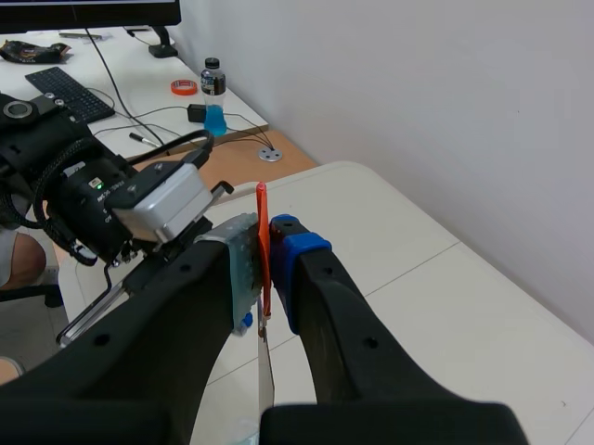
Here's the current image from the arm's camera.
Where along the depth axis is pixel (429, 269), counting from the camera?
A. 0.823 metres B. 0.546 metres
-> B
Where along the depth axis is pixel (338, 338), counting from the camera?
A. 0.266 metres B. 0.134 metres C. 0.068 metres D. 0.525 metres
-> C
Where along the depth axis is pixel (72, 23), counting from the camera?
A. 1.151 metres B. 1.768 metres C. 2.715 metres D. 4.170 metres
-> A
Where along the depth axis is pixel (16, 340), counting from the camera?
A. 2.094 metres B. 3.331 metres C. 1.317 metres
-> C
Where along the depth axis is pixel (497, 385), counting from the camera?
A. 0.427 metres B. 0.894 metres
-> A
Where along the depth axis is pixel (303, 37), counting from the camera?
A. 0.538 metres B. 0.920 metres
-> B
